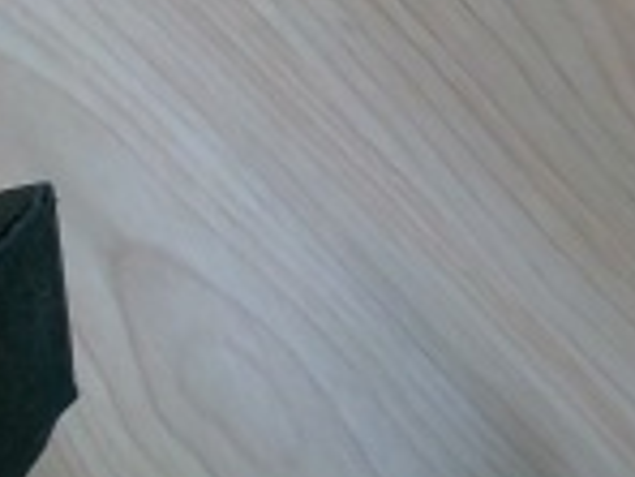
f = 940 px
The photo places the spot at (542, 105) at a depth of 173 millimeters.
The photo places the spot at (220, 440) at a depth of 148 millimeters.
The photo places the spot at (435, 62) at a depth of 174 millimeters.
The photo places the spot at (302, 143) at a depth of 166 millimeters.
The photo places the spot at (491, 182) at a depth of 167 millimeters.
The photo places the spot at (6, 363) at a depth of 86 millimeters.
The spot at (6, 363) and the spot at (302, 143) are 89 millimeters apart.
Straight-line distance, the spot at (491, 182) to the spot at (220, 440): 64 millimeters.
